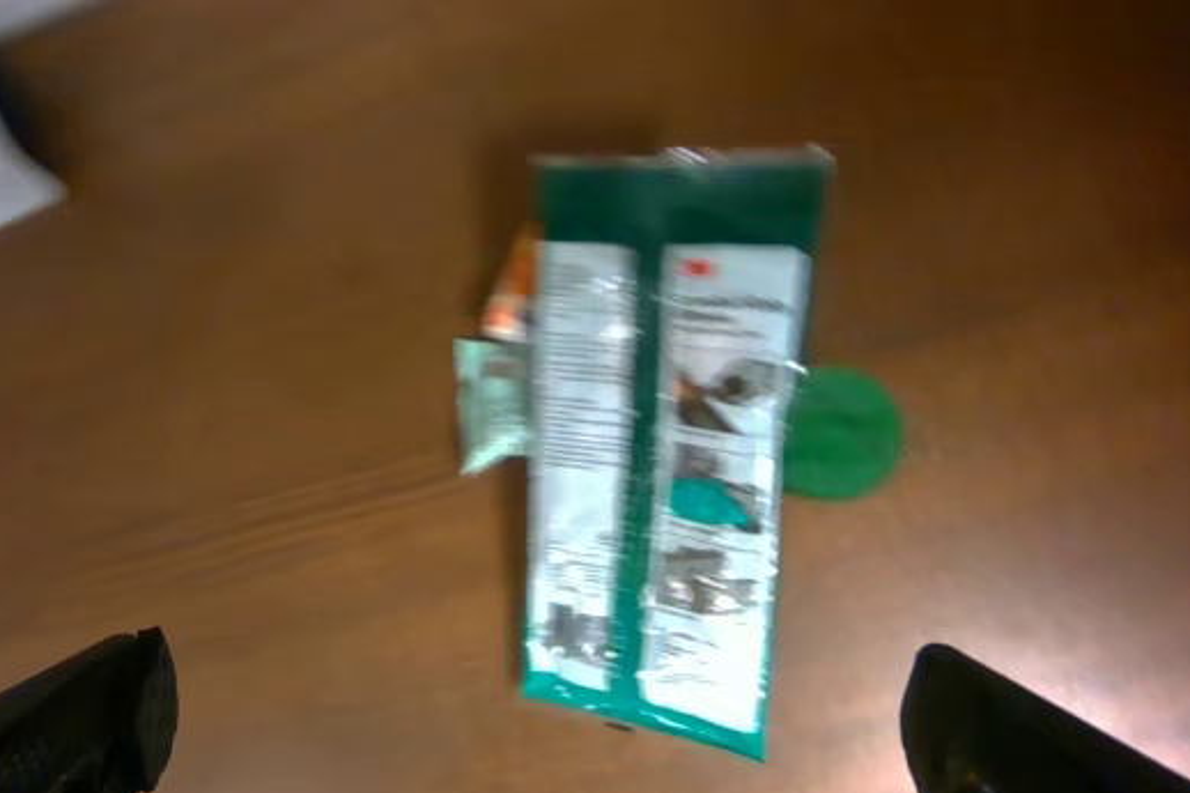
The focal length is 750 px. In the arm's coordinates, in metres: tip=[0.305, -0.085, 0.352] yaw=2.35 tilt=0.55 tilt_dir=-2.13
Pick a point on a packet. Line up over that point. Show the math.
Packet: at (676, 249)
Spot straight below the gripper: (602, 536)
Error right in the image ≈ 0.039 m
Error up in the image ≈ 0.142 m
Image right, in the arm's axes = (cos(yaw), sin(yaw)) = (cos(2.35), sin(2.35)) = (-0.703, 0.711)
Image up, in the arm's axes = (-sin(yaw), cos(yaw)) = (-0.711, -0.703)
Move = error right × image right + error up × image up = 0.039 × (-0.703, 0.711) + 0.142 × (-0.711, -0.703) = (-0.128, -0.072) m
New position = tip + move = (0.305, -0.085) + (-0.128, -0.072) = (0.177, -0.157) m
Distance to move = √((-0.128)² + (-0.072)²) = 0.147 m
Lined up before moving (within 0.02 m)? 0.147 ≥ 0.02, so no
